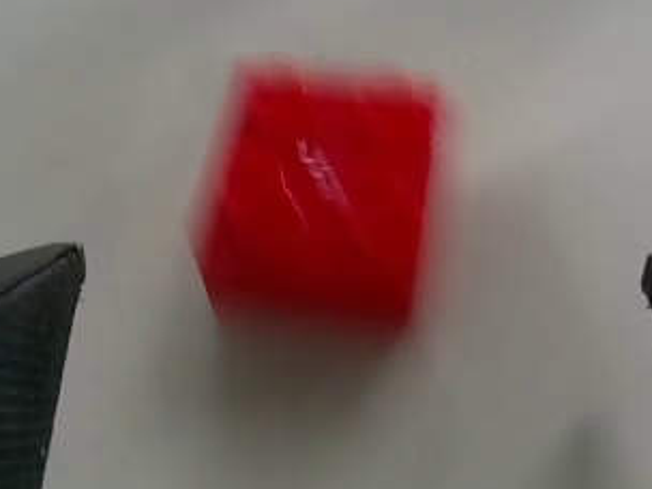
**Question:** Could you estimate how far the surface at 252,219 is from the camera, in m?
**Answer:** 0.117 m.

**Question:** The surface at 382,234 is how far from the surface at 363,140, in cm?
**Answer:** 1.5 cm.

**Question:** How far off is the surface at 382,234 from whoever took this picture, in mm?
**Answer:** 116 mm.

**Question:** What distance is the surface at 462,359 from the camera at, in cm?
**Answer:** 12.5 cm.

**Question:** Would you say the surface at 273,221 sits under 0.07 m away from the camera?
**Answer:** No.

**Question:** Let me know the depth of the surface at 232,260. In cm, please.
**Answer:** 11.9 cm.

